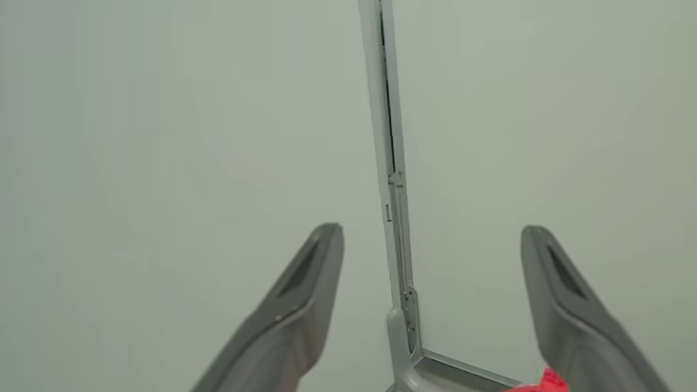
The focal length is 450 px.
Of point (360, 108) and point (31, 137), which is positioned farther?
point (360, 108)

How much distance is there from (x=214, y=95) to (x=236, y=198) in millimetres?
130

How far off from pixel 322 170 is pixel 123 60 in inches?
11.81

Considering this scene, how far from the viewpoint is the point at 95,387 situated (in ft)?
1.656

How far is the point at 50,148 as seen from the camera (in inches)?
18.18

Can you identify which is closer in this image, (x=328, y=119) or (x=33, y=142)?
(x=33, y=142)

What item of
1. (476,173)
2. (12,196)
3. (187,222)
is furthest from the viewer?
(476,173)

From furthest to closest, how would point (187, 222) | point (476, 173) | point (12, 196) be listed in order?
point (476, 173)
point (187, 222)
point (12, 196)

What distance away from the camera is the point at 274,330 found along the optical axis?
7.8 centimetres

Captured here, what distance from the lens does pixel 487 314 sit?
0.851 metres

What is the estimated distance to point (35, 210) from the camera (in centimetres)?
45.8

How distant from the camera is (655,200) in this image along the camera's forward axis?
0.598m

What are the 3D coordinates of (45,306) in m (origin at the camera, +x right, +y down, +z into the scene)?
(-0.294, 0.109, 0.468)

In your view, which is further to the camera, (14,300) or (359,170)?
(359,170)

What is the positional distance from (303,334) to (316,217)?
24.55 inches

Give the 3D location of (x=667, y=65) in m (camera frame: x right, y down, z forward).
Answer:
(0.435, -0.181, 0.554)

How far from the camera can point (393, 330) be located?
863 mm

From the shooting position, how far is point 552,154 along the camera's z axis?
69.3 centimetres

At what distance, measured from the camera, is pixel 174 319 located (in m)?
0.560

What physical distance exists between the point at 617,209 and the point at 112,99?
683 mm

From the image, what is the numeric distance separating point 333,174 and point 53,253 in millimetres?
376

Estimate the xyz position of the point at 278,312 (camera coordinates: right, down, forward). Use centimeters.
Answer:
(-1.2, 2.1, 8.1)

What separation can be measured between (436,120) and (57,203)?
59.3 cm
